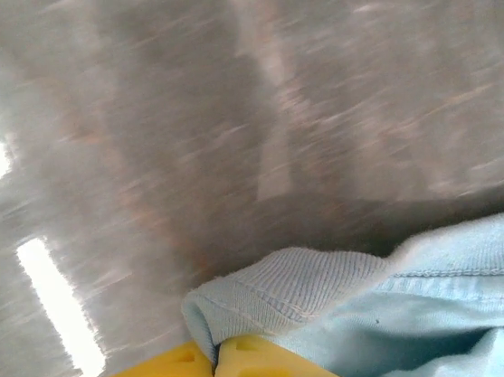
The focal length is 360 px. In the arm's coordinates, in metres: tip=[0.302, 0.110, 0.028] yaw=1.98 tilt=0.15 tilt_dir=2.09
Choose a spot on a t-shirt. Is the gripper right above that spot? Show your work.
T-shirt: pixel (305, 289)
Spot straight below the gripper: (206, 308)
Error right in the image ≈ 0.022 m
Error up in the image ≈ 0.018 m
Image right, in the arm's axes = (cos(yaw), sin(yaw)) = (cos(1.98), sin(1.98)) = (-0.398, 0.917)
Image up, in the arm's axes = (-sin(yaw), cos(yaw)) = (-0.917, -0.398)
Move = error right × image right + error up × image up = 0.022 × (-0.398, 0.917) + 0.018 × (-0.917, -0.398) = (-0.025, 0.013) m
Goal = tip + move = (0.302, 0.110) + (-0.025, 0.013) = (0.277, 0.123) m
Distance to move = √((-0.025)² + 0.013²) = 0.028 m
Lined up (within 0.02 m)? 0.028 ≥ 0.02, so no
